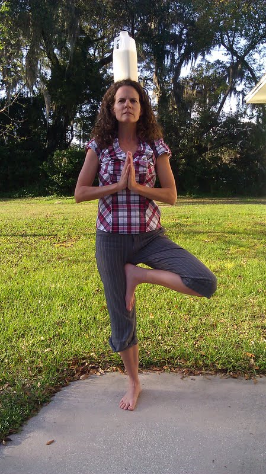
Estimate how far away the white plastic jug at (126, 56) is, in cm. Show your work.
Endpoints: (124, 31), (125, 79)
True span ≈ 26.6 cm
Span in the image = √((125 − 124)² + (79 − 31)²) = 48 px
Focal length ≈ 430 px
Depth = focal length × true span ÷ span in the image = 430 × 26.6 ÷ 48 = 238.3 cm
